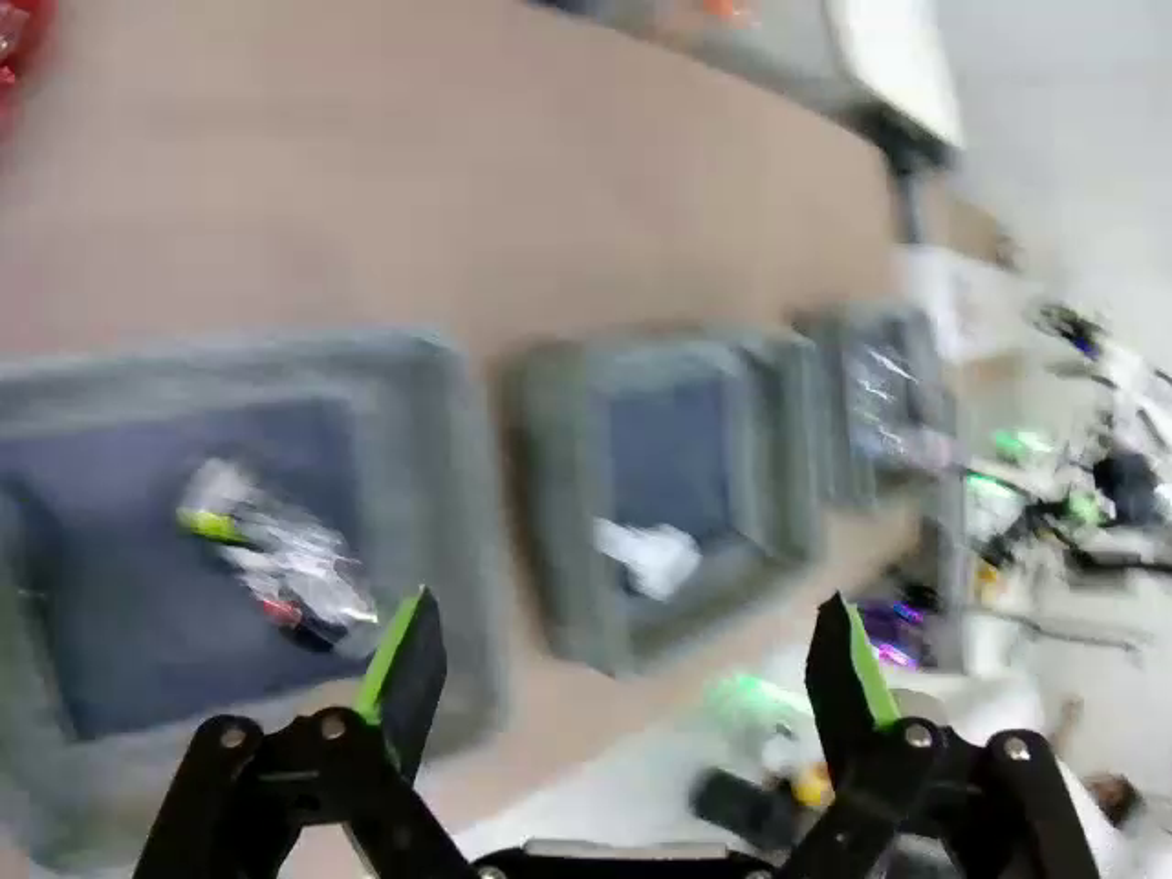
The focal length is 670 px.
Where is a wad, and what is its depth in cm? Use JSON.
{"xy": [645, 552], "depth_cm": 57.5}
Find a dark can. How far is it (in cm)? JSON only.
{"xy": [277, 552], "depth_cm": 34.9}
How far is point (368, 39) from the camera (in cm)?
40.8
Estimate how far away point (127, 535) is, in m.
0.291
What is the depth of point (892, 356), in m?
0.839
